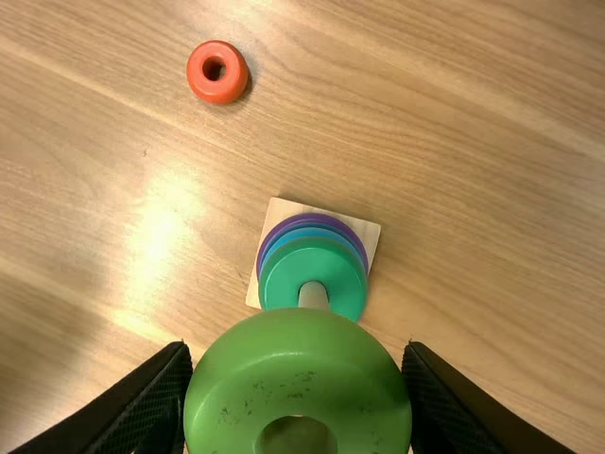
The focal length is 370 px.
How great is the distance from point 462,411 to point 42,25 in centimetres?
36.2

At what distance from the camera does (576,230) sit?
28.0 cm

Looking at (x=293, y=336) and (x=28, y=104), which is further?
(x=28, y=104)

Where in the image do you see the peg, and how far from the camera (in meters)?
[312, 296], 0.173 meters

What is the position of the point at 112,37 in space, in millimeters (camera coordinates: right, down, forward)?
(-140, -146, 277)

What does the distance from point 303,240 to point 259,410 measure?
13.4 centimetres

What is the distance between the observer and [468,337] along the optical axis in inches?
11.52

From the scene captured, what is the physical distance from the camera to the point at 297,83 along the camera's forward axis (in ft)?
0.904

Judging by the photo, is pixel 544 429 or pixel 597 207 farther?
pixel 544 429

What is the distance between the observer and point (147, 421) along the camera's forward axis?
70 millimetres

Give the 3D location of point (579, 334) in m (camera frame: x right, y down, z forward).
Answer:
(0.225, 0.084, 0.289)

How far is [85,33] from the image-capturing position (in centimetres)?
27.7

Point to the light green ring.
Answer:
(298, 355)

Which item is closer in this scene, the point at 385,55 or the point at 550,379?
the point at 385,55

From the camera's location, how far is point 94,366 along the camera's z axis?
30.7cm

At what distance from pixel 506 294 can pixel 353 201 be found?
142 mm

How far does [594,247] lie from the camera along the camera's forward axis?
281mm

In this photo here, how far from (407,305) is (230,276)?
143 millimetres

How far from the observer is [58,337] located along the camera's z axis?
305 mm
